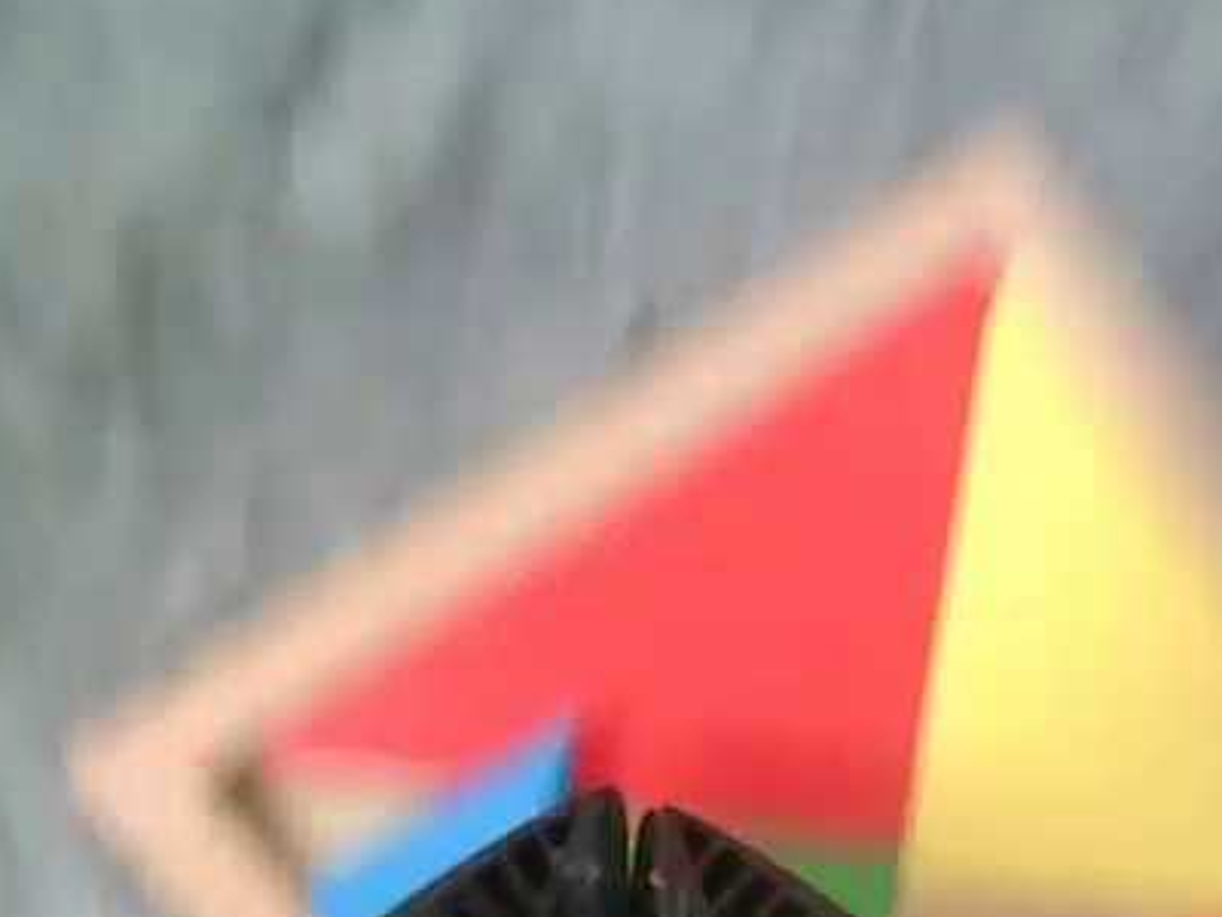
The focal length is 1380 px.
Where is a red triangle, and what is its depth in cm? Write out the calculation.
Pixel: (734, 634)
Edge pixels: (629, 505), (854, 836)
Span in pixels = √((854 − 629)² + (836 − 505)²) = 400 px
Real span ≈ 4.7 cm
Depth = focal length × real span ÷ span in pixels = 1380 × 4.7 ÷ 400 = 16.2 cm
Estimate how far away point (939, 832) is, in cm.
16.3
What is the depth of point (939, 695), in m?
0.16
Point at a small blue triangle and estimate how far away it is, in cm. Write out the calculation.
Pixel: (380, 872)
Edge pixels: (313, 915), (572, 748)
Span in pixels = √((572 − 313)² + (915 − 748)²) = 308 px
Real span ≈ 3.5 cm
Depth = focal length × real span ÷ span in pixels = 1380 × 3.5 ÷ 308 = 15.7 cm
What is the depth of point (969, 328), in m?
0.16
